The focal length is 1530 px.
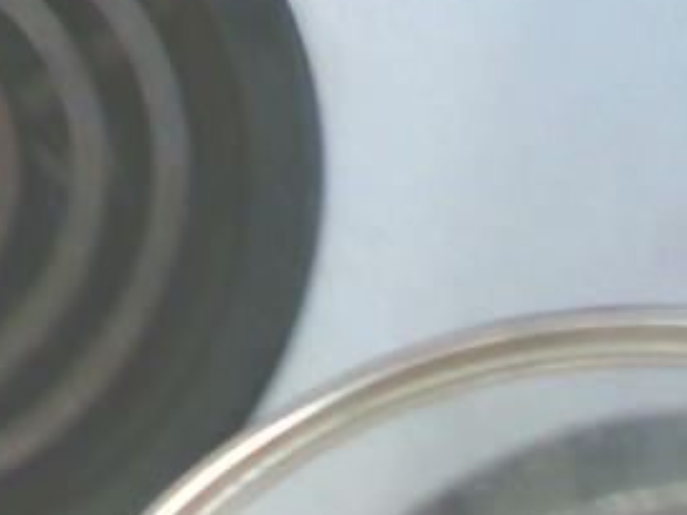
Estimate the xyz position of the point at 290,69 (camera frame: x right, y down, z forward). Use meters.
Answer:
(-0.011, -0.039, 0.319)

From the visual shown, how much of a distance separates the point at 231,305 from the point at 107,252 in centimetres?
2.8

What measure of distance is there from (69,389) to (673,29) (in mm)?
140

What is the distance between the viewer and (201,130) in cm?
31.8

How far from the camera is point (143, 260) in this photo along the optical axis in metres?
0.310

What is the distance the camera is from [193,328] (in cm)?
31.1

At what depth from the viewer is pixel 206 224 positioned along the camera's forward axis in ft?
1.030

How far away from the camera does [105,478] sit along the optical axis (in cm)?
30.9

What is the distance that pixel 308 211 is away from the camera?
0.314m

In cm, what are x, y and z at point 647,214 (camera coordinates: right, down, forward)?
(6.0, -0.8, 30.9)

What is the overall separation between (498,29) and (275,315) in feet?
0.241

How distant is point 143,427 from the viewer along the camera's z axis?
309 mm

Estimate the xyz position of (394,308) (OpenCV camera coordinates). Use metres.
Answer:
(0.010, 0.010, 0.312)

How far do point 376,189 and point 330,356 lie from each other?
0.036m

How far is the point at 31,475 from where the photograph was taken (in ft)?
1.015

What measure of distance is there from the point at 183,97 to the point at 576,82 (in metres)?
0.080

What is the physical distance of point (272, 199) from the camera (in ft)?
1.031

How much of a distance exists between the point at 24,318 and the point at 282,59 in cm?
7.5
